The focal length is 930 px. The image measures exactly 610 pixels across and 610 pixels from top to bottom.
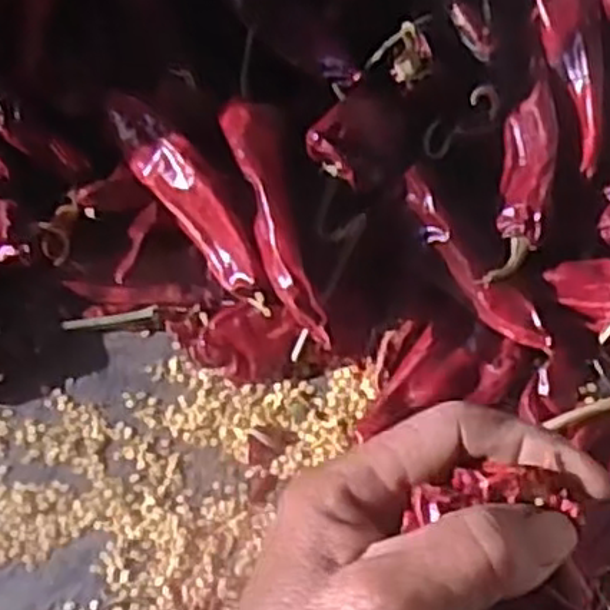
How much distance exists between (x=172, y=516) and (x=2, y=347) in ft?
0.38

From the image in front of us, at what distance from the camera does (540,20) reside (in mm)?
385

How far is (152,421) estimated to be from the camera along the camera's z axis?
0.40 metres

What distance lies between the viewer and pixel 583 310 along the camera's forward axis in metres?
0.36

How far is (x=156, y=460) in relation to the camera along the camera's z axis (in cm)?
38.5

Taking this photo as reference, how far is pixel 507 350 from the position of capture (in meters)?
0.37

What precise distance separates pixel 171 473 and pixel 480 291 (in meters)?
0.14

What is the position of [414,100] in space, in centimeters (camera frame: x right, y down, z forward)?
(4.5, -8.3, 38.6)

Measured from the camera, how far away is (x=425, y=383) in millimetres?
373

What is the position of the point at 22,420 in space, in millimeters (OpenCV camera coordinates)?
(-119, 49, 398)

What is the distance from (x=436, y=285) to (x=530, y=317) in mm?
44

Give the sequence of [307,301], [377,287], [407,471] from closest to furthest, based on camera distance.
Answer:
[407,471], [307,301], [377,287]

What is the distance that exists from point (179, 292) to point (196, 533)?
107 millimetres

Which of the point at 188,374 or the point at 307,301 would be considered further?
the point at 188,374

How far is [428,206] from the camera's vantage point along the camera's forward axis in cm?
36.8

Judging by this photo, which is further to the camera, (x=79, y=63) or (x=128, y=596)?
(x=79, y=63)

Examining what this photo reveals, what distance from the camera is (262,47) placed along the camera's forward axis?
1.301ft

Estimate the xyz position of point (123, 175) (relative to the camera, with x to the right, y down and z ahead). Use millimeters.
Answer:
(-75, -53, 396)

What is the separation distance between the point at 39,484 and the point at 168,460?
5.2 centimetres

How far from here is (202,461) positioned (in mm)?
384

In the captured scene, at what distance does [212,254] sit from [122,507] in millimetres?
108

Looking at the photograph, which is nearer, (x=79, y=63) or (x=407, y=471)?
(x=407, y=471)

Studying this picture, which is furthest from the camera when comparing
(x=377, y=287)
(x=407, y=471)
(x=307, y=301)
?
(x=377, y=287)
